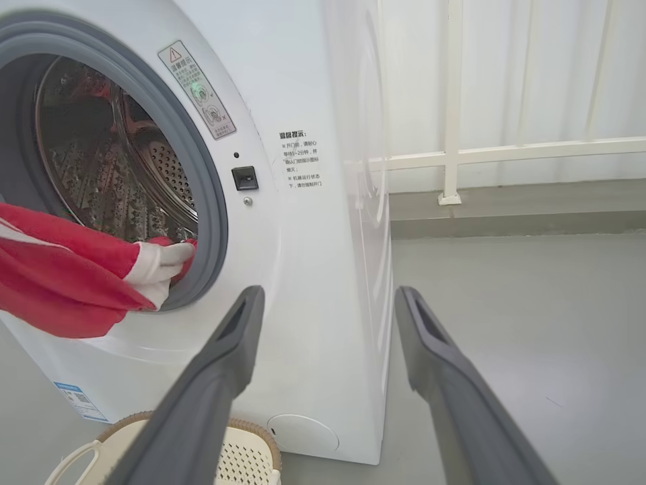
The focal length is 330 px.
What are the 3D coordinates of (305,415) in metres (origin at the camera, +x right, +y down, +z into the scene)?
(-0.023, 0.225, 0.425)

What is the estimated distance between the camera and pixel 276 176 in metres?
0.268

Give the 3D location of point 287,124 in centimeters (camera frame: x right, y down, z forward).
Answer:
(-2.6, -8.9, 24.5)

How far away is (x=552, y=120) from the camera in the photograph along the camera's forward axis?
890 mm

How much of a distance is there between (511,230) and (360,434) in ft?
2.463

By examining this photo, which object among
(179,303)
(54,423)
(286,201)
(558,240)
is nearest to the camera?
(286,201)

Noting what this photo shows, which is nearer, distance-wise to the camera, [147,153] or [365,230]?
[365,230]

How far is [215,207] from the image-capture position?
31.7cm

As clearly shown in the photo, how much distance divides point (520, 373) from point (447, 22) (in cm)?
82.3

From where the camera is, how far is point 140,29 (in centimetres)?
24.8

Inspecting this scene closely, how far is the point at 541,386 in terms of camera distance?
21.22 inches

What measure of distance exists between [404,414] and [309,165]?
1.524ft

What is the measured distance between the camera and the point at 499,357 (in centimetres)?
60.2

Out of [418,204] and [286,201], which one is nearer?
[286,201]

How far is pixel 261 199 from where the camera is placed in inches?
11.87

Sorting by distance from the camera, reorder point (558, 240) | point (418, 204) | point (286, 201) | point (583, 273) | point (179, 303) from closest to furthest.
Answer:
1. point (286, 201)
2. point (179, 303)
3. point (583, 273)
4. point (558, 240)
5. point (418, 204)

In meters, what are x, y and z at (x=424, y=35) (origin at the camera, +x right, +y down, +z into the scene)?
(0.264, -0.538, 0.834)

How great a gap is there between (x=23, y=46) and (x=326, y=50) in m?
0.279

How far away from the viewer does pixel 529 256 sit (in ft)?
2.725

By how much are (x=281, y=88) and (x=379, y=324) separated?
322mm

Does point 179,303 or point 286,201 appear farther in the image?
point 179,303

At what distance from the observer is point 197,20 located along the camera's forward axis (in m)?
0.222

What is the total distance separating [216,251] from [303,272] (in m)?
0.102
